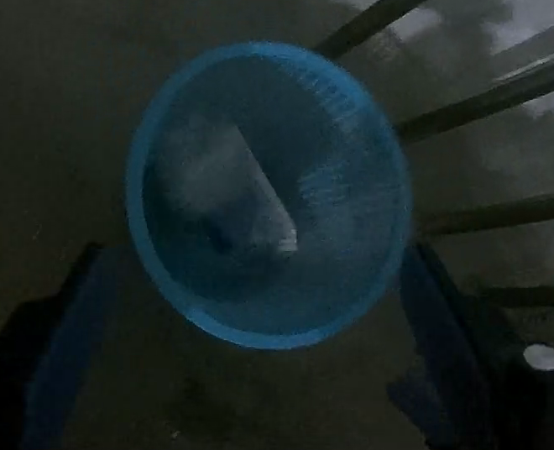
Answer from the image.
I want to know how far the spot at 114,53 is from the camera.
57.4 cm

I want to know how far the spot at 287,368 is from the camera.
65.9 cm

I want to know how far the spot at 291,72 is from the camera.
44.6 cm

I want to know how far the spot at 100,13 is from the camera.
56.5 cm

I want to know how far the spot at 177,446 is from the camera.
59.4 cm

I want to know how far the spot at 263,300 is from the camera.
51.2 cm

